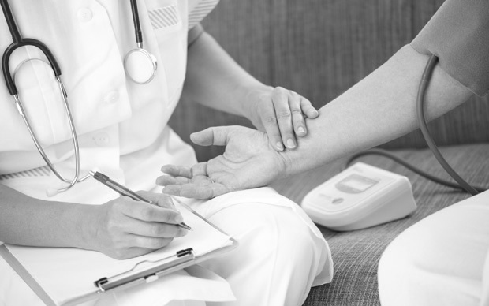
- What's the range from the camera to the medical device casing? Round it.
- 1.4 metres.
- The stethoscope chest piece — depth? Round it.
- 1.3 metres.
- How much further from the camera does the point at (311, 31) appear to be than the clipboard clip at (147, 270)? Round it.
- 0.7 metres.
